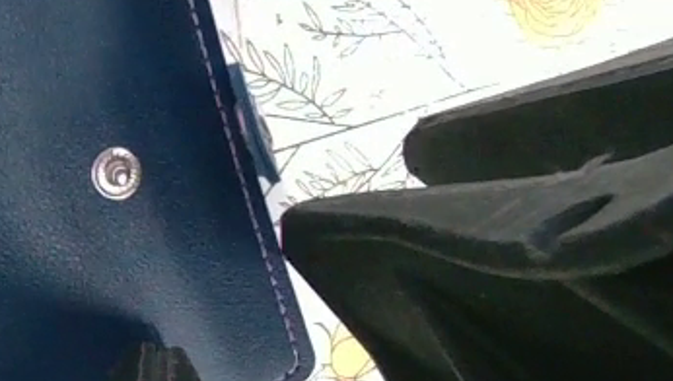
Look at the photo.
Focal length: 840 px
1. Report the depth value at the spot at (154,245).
around 14.4cm
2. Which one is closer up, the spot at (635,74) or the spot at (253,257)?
the spot at (635,74)
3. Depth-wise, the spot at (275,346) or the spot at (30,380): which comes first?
the spot at (30,380)
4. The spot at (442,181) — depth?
around 17.1cm
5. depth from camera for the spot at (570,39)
around 24.8cm
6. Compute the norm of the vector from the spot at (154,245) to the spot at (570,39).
around 14.9cm
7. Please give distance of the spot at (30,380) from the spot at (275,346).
around 4.7cm
